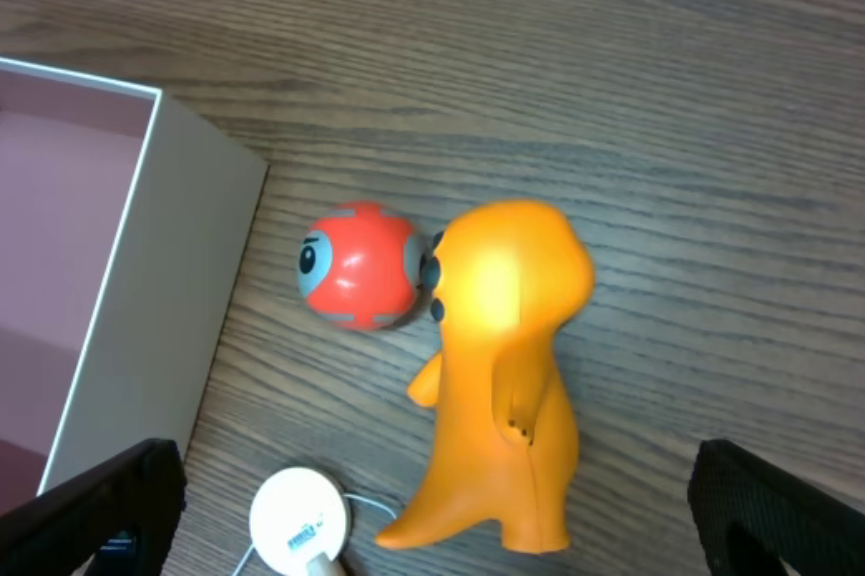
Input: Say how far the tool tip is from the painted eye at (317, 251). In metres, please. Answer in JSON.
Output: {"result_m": 0.148}
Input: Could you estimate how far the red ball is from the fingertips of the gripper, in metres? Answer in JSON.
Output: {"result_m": 0.141}
